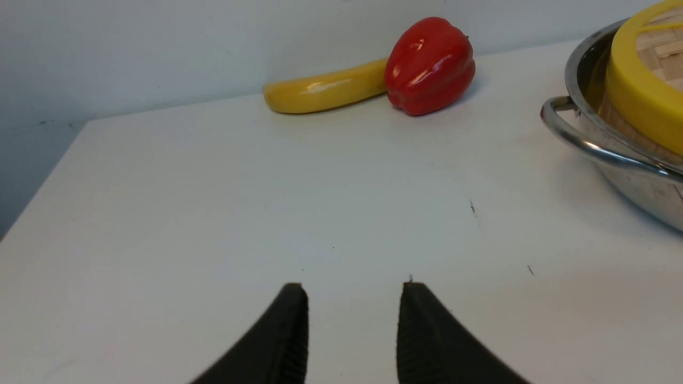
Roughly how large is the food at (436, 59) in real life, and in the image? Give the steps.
True span: about 8.8 cm
Opposite edges: (399, 108), (459, 30)
Apparent span = sqrt((459 - 399)^2 + (108 - 30)^2) = 98 px
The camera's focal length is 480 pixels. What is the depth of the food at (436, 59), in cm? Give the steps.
Depth = focal length * true span / apparent span = 480 * 8.8 / 98 = 43.1 cm
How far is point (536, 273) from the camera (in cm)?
30.1
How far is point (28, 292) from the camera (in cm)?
35.2
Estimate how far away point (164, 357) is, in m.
0.290
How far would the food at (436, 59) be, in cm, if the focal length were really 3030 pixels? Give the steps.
Depth = focal length * true span / apparent span = 3030 * 8.8 / 98 = 272.1 cm
